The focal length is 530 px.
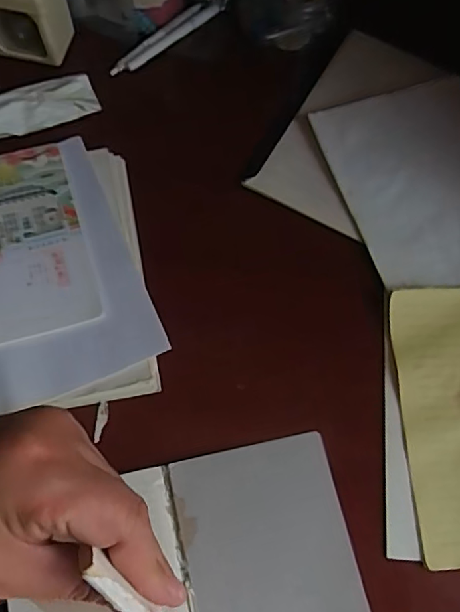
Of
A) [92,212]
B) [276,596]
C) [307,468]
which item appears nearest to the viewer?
[276,596]

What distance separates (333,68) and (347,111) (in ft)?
0.23

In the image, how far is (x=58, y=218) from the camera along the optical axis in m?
0.54

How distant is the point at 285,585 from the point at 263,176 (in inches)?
15.77

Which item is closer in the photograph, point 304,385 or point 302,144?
point 304,385

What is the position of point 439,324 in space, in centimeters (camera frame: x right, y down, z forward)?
(20.3, 1.9, 51.0)

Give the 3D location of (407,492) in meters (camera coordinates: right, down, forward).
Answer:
(0.158, 0.166, 0.450)

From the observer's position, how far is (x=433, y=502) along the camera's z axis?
17.58 inches

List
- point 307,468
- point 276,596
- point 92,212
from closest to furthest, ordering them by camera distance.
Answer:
1. point 276,596
2. point 307,468
3. point 92,212

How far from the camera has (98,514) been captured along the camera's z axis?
0.17 m

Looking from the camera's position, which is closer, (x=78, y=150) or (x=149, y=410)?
(x=149, y=410)

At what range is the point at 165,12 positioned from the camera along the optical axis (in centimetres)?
64.4

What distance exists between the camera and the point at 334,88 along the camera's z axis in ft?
2.04

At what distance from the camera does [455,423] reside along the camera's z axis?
474mm

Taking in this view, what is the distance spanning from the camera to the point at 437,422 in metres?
0.47

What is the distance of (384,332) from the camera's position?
1.648 ft

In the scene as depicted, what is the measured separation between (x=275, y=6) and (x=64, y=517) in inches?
23.83

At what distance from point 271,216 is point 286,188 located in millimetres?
35

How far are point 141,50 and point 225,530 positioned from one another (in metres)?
0.54

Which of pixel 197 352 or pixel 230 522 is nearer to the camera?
pixel 230 522

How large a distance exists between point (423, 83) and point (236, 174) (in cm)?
24.2

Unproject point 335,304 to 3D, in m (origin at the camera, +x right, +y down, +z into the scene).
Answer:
(0.102, 0.000, 0.513)

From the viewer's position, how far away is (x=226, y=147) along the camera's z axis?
1.946 ft
